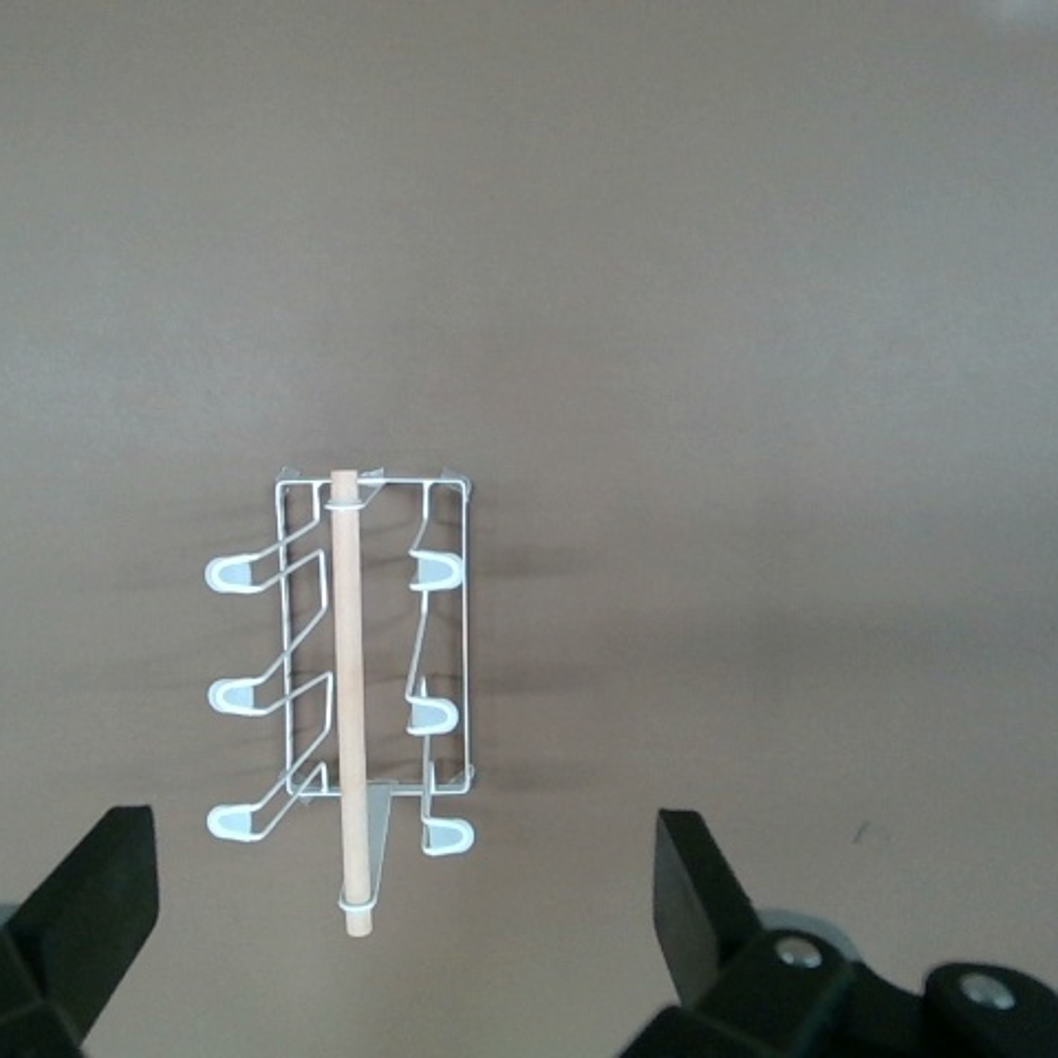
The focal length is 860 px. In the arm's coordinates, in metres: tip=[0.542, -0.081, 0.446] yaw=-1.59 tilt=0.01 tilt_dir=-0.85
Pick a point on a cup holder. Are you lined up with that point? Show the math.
Cup holder: at (435, 717)
Spot straight below the gripper: (439, 576)
Gap right in the picture ≈ -0.001 m
Gap up in the picture ≈ -0.057 m
Picture right, in the arm's axes = (cos(yaw), sin(yaw)) = (cos(-1.59), sin(-1.59)) = (-0.019, -1.000)
Picture up, in the arm's axes = (-sin(yaw), cos(yaw)) = (1.000, -0.019)
Move = gap right × picture right + gap up × picture up = -0.001 × (-0.019, -1.000) + (-0.057) × (1.000, -0.019) = (-0.057, 0.002) m
Goal = tip + move = (0.542, -0.081) + (-0.057, 0.002) = (0.485, -0.079) m
Distance to move = √((-0.057)² + 0.002²) = 0.057 m
Lined up (within 0.02 m)? 0.057 ≥ 0.02, so no
